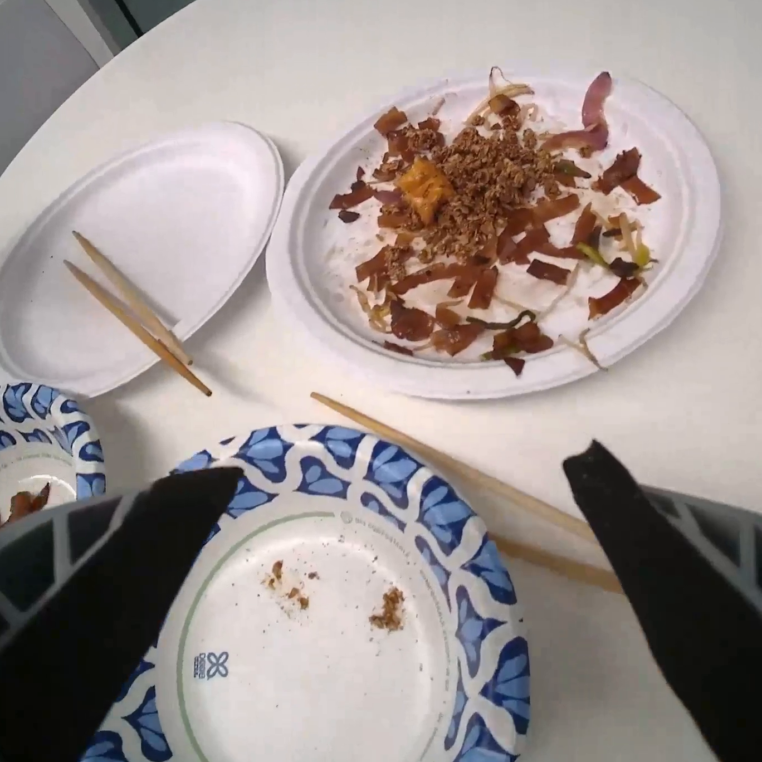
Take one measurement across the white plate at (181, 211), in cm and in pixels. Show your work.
Physical size ≈ 24.0 cm
Edges: (7, 371), (266, 139)
Size in the image = sqrt((266 - 7)^2 + (371 - 139)^2) = 348 px
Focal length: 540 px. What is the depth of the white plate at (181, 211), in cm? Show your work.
Distance from the camera = focal length * physical size / size in the image = 540 * 24.0 / 348 = 37.2 cm
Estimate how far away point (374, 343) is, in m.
0.277
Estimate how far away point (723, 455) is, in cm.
21.6
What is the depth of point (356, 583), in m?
0.227
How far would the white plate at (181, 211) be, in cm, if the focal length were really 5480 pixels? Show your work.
Distance from the camera = focal length * physical size / size in the image = 5480 * 24.0 / 348 = 377.9 cm
